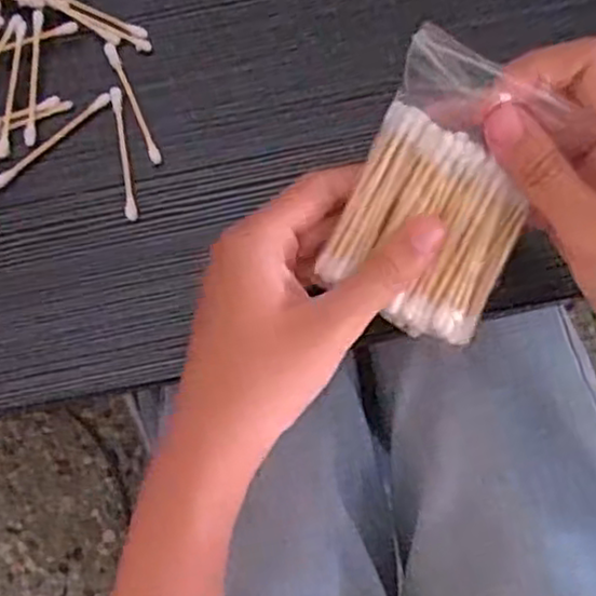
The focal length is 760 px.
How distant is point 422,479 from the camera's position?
1.218 ft

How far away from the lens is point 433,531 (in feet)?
1.193

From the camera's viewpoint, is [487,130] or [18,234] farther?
[18,234]

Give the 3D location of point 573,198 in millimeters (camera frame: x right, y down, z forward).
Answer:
(97, -35, 270)

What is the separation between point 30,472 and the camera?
81.9 centimetres

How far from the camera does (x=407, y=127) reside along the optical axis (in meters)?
0.282

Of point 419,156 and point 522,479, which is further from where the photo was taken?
point 522,479

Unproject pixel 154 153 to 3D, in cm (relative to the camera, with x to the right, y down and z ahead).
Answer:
(-6.8, -6.8, 36.6)

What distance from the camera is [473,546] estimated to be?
35.0 centimetres

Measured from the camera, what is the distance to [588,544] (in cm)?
33.7

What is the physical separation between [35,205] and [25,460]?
1.757ft

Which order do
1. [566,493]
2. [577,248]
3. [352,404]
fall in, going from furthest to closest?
[352,404], [566,493], [577,248]

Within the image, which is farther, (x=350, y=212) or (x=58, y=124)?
(x=58, y=124)

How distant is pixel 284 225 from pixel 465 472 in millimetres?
157

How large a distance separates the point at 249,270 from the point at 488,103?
0.103m

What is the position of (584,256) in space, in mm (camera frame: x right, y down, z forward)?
(102, -15, 272)

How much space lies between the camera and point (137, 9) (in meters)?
0.396

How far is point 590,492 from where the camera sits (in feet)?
1.129

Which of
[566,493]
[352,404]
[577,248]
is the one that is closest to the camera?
[577,248]

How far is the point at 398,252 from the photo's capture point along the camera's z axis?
10.82 inches

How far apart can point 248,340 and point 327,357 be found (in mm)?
30

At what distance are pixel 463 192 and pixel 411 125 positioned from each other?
3.1 cm

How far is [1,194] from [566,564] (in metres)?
0.312
